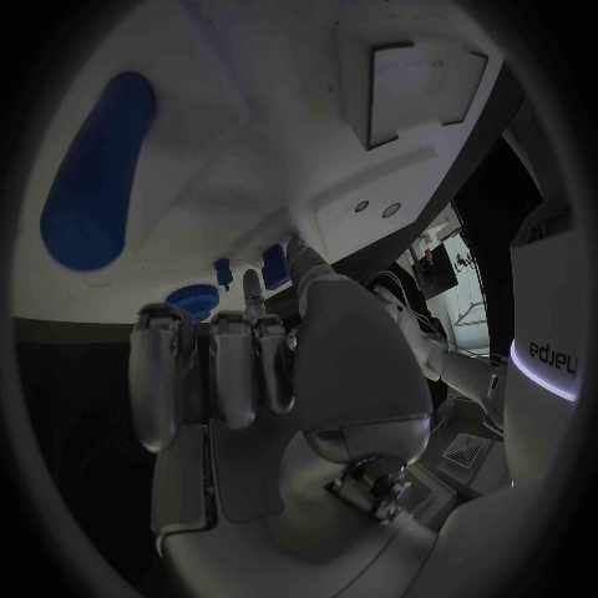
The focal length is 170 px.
For this image, determine the depth of point 211,280.
(a) 16 centimetres
(b) 10 centimetres
(c) 6 centimetres
(d) 4 centimetres
Answer: (a) 16 centimetres
What's the z-distance of the white plate at 262,163 from the camera?
(a) 12 centimetres
(b) 7 centimetres
Answer: (b) 7 centimetres
Of the two, point 410,194 and point 172,262, which is closest to the camera?
(a) point 410,194
(b) point 172,262
Answer: (b) point 172,262
Could you figure out which of point 417,197 and point 320,165 is farther away?
(a) point 320,165
(b) point 417,197
Answer: (b) point 417,197
Along the viewing direction, how far away is point 243,247?
(a) 98 centimetres
(b) 49 centimetres
(c) 12 centimetres
(d) 25 centimetres
Answer: (c) 12 centimetres
